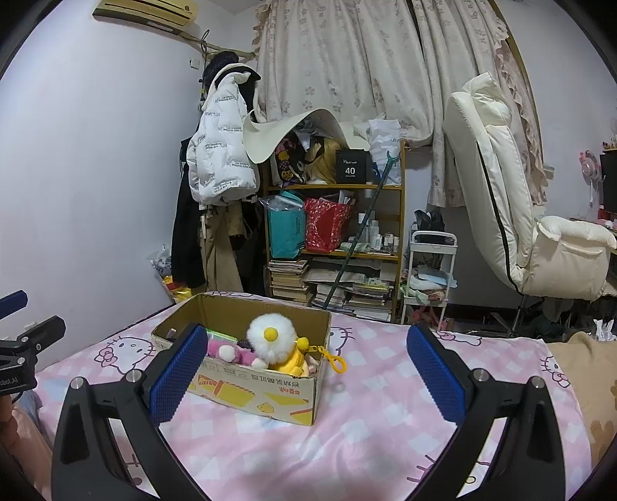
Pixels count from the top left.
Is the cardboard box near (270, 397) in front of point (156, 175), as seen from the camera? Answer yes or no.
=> Yes.
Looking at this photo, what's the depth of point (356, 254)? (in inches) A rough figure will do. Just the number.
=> 44
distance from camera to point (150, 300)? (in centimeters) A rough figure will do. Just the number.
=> 118
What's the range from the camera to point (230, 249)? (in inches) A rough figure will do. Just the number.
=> 49
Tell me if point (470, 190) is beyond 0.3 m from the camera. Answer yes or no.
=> Yes.
